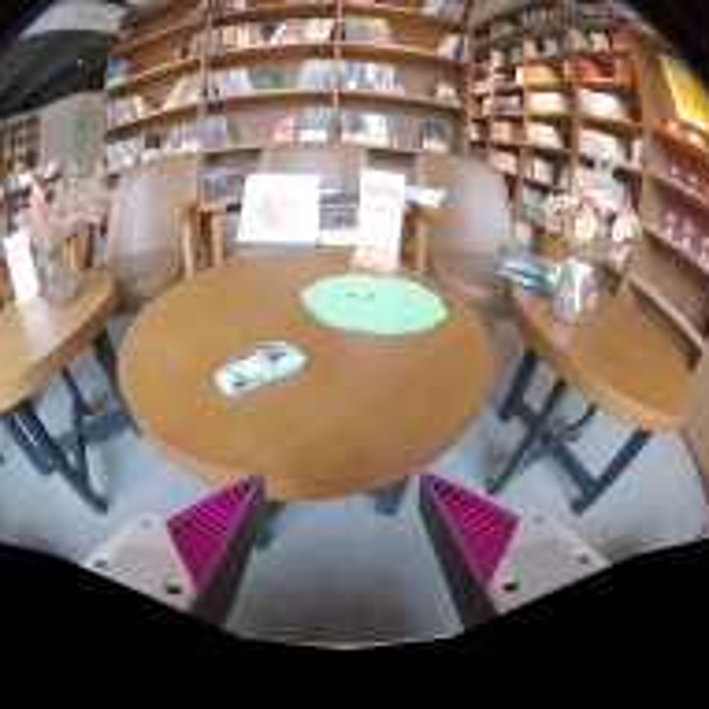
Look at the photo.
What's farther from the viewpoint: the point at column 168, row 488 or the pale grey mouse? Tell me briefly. The point at column 168, row 488 sits farther back.
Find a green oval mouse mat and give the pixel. column 376, row 306
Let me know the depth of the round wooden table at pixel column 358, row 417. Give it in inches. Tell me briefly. Maybe 13.9 inches.
